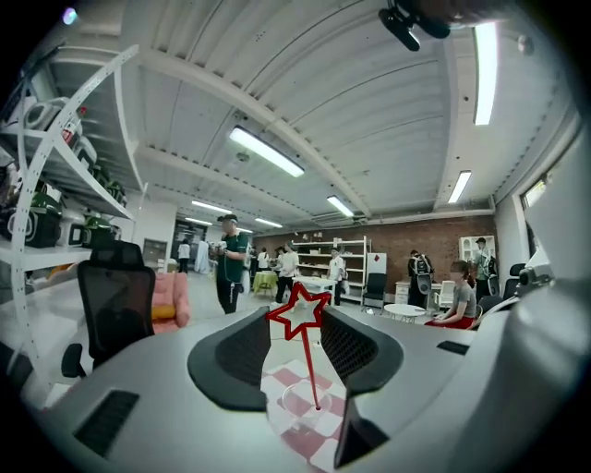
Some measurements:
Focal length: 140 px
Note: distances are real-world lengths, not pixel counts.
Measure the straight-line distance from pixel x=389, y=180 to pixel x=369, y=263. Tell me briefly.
My estimate is 7.5 ft.

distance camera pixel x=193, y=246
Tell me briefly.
The depth is 16.4 ft.

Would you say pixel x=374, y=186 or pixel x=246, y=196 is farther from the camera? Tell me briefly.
Pixel x=246, y=196 is farther.

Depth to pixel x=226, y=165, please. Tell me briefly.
Somewhere near 8.6 ft.

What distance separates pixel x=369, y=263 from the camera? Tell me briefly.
Close to 12.0 ft.

